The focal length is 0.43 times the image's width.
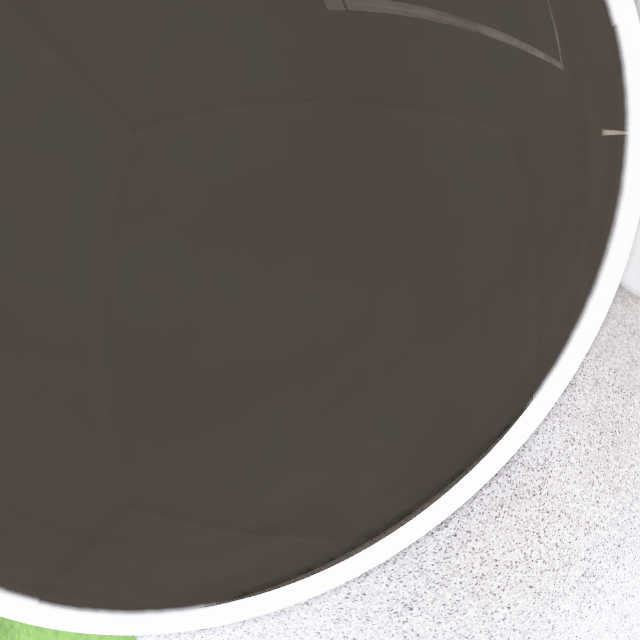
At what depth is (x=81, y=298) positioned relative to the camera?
0.092 metres

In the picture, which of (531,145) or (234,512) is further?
(234,512)

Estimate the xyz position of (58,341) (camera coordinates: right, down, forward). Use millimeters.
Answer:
(-127, 10, 92)

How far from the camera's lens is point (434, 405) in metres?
0.326

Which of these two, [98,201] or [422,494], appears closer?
[98,201]

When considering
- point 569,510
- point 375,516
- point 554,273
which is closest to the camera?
point 554,273

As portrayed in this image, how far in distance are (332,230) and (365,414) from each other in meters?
0.178

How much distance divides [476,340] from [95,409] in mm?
361

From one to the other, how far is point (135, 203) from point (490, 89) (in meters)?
0.240

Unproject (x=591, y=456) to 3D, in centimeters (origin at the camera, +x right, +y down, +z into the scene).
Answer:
(135.6, 68.2, 78.3)

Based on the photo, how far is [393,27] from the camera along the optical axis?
0.277 ft

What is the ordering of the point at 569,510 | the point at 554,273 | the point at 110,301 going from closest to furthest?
the point at 110,301 → the point at 554,273 → the point at 569,510

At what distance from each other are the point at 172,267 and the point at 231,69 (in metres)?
0.089

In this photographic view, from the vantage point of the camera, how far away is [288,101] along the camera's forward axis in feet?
0.305

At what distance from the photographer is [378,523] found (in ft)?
2.293

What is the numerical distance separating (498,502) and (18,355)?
4.794 feet

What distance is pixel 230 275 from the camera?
124 millimetres

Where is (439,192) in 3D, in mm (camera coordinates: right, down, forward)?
(78, -83, 156)

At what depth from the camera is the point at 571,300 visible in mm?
574

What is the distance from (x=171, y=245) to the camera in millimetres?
104

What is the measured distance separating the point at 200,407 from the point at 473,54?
0.302 meters

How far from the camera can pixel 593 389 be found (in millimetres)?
1011
